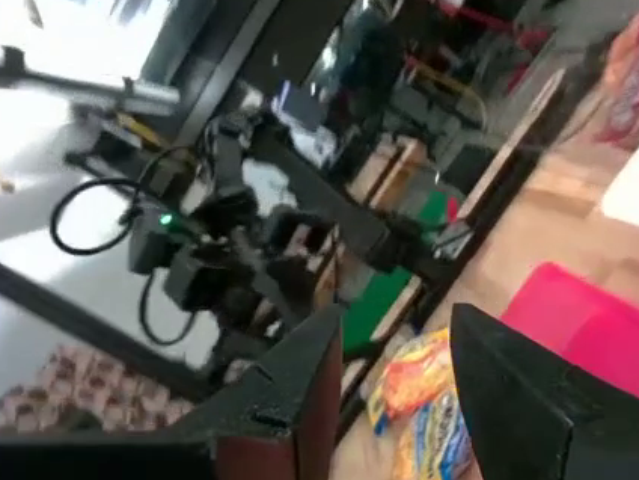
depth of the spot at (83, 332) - 71.3 centimetres
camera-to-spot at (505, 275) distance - 50.4 centimetres
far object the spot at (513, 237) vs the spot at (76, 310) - The spot at (76, 310)
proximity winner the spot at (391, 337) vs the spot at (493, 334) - The spot at (493, 334)
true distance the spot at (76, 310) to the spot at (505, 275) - 58.0 centimetres
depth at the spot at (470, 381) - 8.8 centimetres
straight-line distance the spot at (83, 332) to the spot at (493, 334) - 73.2 centimetres
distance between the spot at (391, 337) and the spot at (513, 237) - 19.0 centimetres
